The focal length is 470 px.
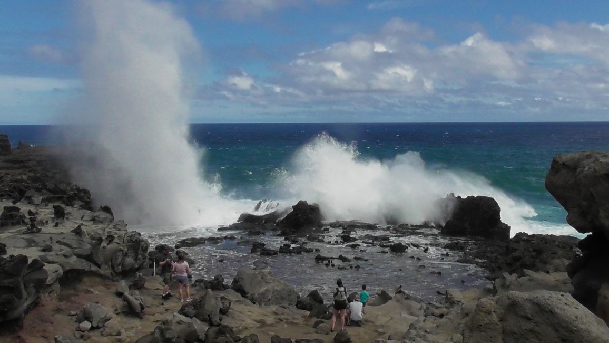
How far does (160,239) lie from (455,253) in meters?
14.0

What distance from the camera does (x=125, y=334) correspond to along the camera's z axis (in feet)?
29.6

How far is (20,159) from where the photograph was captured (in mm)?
28984

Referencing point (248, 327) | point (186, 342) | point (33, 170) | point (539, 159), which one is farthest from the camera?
point (539, 159)

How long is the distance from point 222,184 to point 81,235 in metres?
32.0

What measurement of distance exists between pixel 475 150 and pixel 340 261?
5958cm

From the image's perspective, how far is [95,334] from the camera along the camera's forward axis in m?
8.82

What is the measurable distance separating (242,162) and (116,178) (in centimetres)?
3308

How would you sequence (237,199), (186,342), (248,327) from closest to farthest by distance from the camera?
1. (186,342)
2. (248,327)
3. (237,199)

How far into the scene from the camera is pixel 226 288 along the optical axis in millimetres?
14312

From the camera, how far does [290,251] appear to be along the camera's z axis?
21203 millimetres

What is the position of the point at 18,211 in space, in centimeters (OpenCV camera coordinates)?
(-853, 119, 1409)

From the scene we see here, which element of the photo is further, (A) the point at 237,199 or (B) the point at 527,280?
(A) the point at 237,199

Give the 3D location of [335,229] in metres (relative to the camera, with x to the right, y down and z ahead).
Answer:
(1.73, 3.27, 26.52)

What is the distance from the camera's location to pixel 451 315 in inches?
324

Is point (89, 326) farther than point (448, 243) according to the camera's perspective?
No

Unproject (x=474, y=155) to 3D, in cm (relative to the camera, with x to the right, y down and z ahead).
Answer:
(2375, -217, 6588)

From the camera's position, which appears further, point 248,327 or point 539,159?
point 539,159

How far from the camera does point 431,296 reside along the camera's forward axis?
15.6m

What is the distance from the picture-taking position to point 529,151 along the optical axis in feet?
232

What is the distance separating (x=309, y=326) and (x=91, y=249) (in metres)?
5.75

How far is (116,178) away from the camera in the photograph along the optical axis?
2856 cm

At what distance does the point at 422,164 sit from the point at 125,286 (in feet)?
95.9
